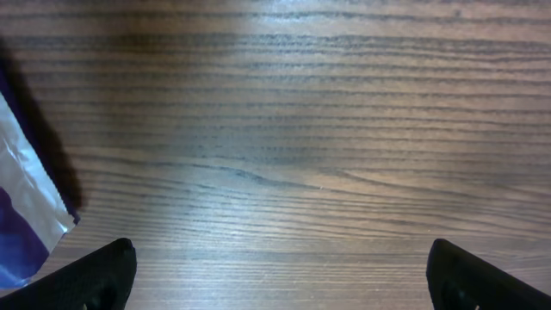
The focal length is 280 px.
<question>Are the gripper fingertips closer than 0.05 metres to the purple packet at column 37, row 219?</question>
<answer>nope</answer>
